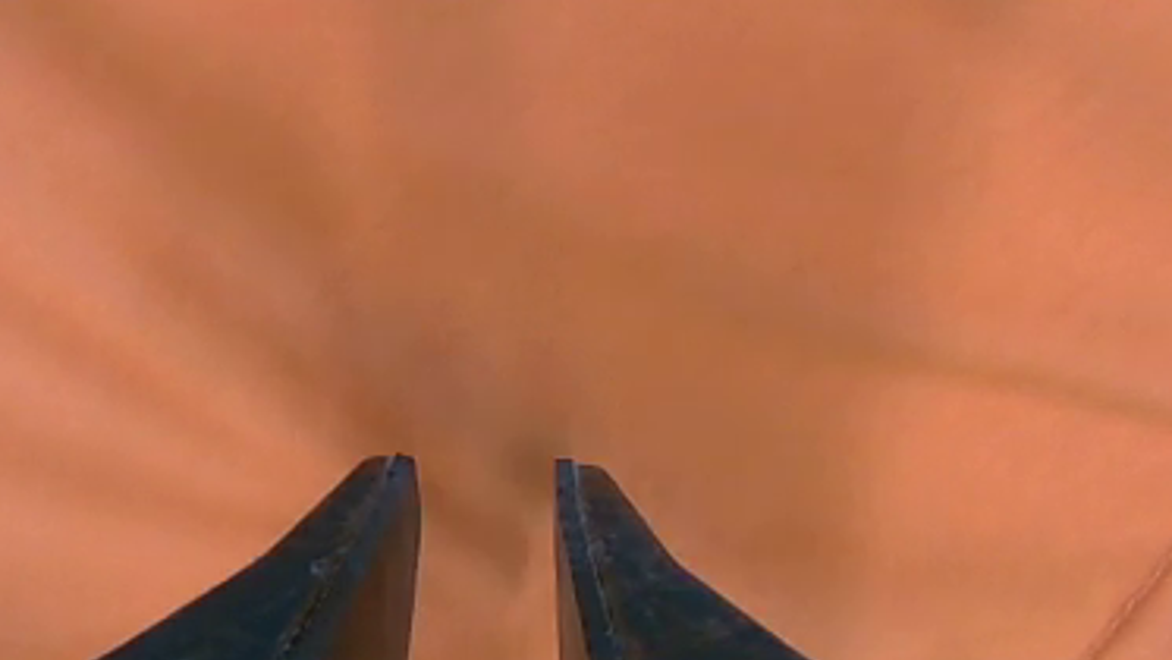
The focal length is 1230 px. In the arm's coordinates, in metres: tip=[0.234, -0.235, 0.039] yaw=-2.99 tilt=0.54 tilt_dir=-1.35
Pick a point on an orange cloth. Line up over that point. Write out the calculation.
Orange cloth: pixel (149, 48)
Spot straight below the gripper: (496, 398)
Offset right in the image ≈ -0.044 m
Offset up in the image ≈ 0.049 m
Image right, in the arm's axes = (cos(yaw), sin(yaw)) = (cos(-2.99), sin(-2.99)) = (-0.989, -0.151)
Image up, in the arm's axes = (-sin(yaw), cos(yaw)) = (0.151, -0.989)
Move = offset right × image right + offset up × image up = -0.044 × (-0.989, -0.151) + 0.049 × (0.151, -0.989) = (0.051, -0.042) m
New position = tip + move = (0.234, -0.235) + (0.051, -0.042) = (0.285, -0.277) m
Length of the move = √(0.051² + (-0.042)²) = 0.066 m
Lined up to begin with (within 0.02 m)? 0.066 ≥ 0.02, so no
